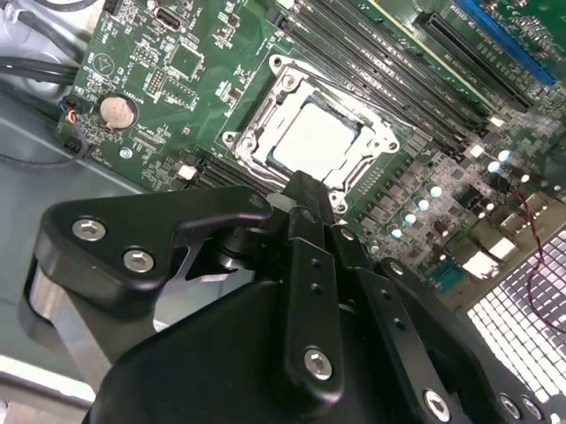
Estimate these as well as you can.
Prompt: does pixel [99, 379] sit further than 0.2 meters away from the lens
Return a boolean.
Response: False

Prompt: Compute the norm of the vector from pixel [40, 110] to pixel [264, 127].
Response: 0.154 meters

Prompt: For this image, determine the depth of pixel [257, 232].
Response: 0.112 meters

Prompt: Is pixel [413, 265] nearer to the camera than pixel [494, 65], or the other way round?
Response: Pixel [494, 65]

Prompt: I'm wondering how far pixel [413, 265] is from pixel [99, 379].
Response: 0.265 meters

Prompt: quick q: pixel [425, 187] under 0.34 meters from the cam? Return a boolean.
Response: True

Prompt: Find the distance between pixel [264, 127] and the camera.
Response: 0.224 meters

